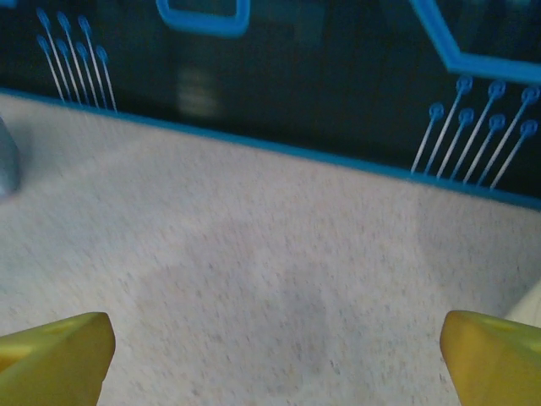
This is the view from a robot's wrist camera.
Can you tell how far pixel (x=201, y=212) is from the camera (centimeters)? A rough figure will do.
~39 centimeters.
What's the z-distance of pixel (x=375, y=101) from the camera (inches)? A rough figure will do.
~17 inches.
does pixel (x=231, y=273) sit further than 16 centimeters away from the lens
Yep.
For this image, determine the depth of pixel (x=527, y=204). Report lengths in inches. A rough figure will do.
~18 inches.
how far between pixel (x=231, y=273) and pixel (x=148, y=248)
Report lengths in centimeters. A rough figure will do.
~9 centimeters.
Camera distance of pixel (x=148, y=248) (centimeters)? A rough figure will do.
~34 centimeters.
